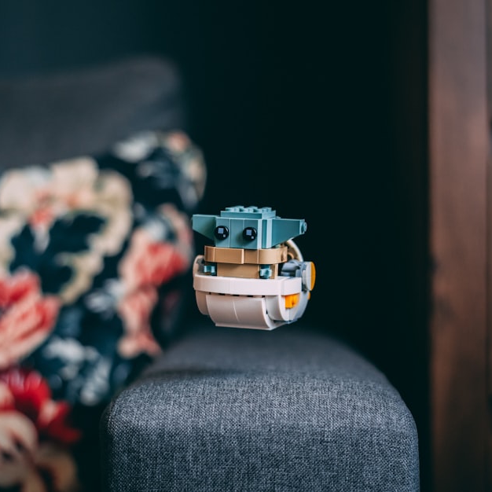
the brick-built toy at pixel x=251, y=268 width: 7 centimeters
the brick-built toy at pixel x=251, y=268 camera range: 47 centimeters
